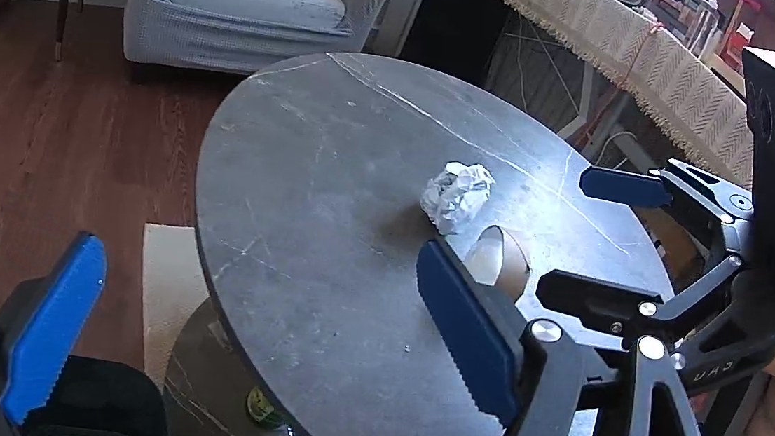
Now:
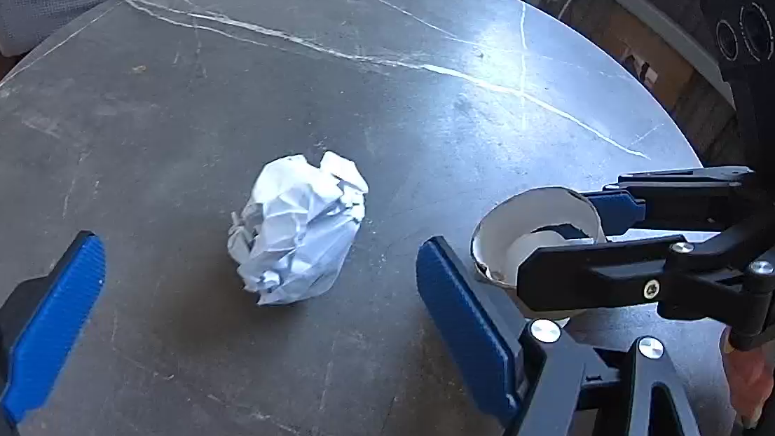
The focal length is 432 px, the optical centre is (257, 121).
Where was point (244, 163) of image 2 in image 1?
[416, 171]
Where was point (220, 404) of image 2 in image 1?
[405, 272]
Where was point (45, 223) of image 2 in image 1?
[305, 162]
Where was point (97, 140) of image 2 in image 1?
[332, 131]
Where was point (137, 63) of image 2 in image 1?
[349, 100]
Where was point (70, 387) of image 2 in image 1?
[324, 244]
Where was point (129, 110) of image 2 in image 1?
[349, 123]
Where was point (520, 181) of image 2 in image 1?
[550, 232]
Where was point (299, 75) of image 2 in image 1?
[441, 141]
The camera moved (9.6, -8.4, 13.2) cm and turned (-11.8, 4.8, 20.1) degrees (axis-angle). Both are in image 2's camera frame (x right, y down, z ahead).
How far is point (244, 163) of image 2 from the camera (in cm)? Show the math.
In image 1: (416, 171)
Lens distortion: too large to triangulate
Depth by eye ≈ 19.2 cm
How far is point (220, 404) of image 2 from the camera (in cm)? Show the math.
In image 1: (405, 272)
Lens distortion: too large to triangulate
Depth by eye ≈ 11.8 cm
